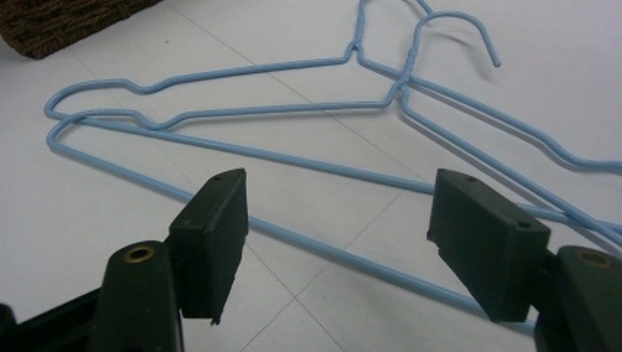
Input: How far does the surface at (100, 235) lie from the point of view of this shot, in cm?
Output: 16.8 cm
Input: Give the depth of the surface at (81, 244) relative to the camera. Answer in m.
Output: 0.166 m
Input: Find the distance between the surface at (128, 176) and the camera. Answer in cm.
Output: 18.8 cm
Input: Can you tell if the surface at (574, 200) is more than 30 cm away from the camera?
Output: no
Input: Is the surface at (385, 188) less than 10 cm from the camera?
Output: no
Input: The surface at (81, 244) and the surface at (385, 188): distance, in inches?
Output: 6.5 in
